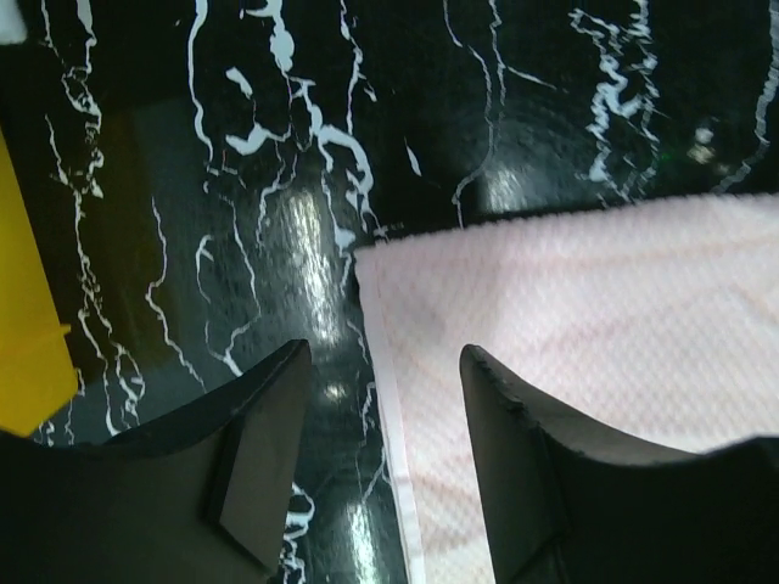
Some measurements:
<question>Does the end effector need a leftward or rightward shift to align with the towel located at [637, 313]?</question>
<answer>right</answer>
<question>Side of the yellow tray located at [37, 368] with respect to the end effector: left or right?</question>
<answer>left</answer>
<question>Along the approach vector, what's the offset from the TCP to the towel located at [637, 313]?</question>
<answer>3.0 cm</answer>
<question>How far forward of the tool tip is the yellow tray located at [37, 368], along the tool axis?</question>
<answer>1.6 cm</answer>
